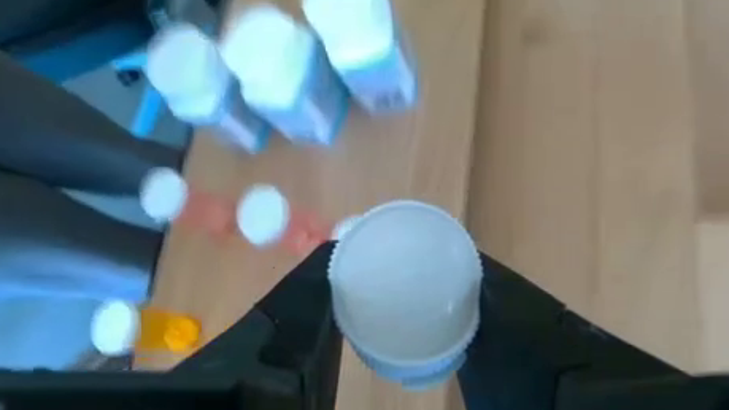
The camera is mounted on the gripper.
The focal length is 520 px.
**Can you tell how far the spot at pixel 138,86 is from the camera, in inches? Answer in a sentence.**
The spot at pixel 138,86 sits 56.5 in from the camera.

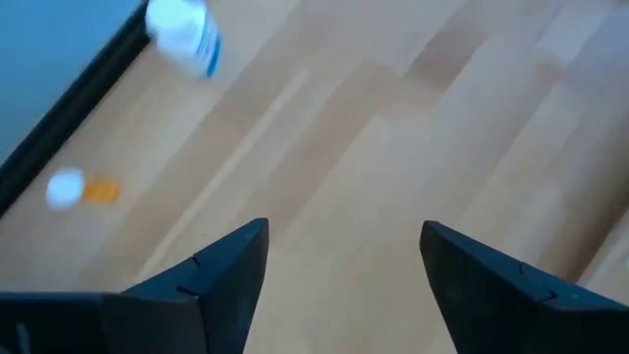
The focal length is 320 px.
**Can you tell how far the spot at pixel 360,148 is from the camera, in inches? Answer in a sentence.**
The spot at pixel 360,148 sits 13.8 in from the camera.

